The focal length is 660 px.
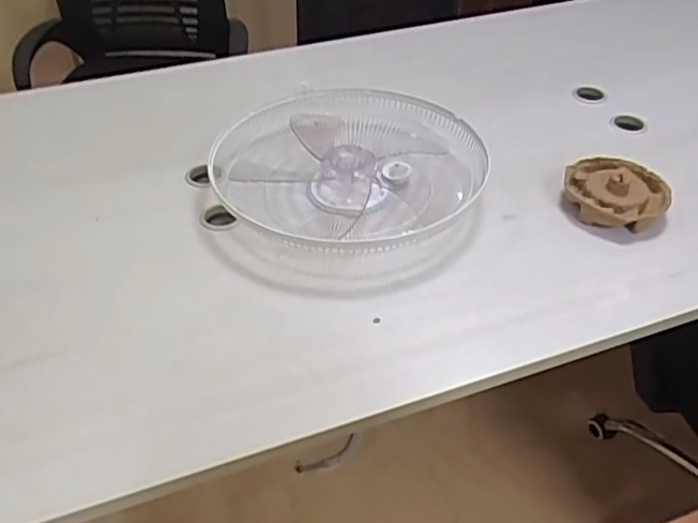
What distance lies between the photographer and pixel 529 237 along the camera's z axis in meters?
1.028

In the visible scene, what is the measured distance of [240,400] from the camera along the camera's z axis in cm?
81.5

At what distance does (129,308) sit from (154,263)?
0.269ft

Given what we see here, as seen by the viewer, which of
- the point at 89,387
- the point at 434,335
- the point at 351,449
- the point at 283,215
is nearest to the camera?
the point at 89,387

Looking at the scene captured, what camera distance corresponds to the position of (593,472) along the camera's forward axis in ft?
4.945

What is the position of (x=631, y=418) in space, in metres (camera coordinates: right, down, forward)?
(0.659, 0.366, 1.551)

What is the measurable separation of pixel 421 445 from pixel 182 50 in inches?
45.86

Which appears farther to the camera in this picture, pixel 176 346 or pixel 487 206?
pixel 487 206

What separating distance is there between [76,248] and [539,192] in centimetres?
73.3

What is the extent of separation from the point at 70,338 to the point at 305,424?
1.087 ft

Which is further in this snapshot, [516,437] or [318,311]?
[516,437]

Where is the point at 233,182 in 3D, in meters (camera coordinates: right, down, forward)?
(-0.174, -0.119, 1.004)

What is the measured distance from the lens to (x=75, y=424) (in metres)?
0.772

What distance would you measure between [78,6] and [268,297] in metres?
1.168

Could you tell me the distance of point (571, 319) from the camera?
91.6 centimetres

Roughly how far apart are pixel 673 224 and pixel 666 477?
683mm

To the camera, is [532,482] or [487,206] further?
[532,482]

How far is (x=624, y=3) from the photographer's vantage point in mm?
1526

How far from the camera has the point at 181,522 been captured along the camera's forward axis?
4.371ft

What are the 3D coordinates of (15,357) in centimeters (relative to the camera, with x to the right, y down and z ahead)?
(-41.0, 11.8, 81.7)

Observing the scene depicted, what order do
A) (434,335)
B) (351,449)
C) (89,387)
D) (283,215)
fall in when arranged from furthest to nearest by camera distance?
(351,449) → (283,215) → (434,335) → (89,387)

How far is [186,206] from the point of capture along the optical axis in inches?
40.86

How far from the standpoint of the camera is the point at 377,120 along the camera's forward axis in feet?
3.914
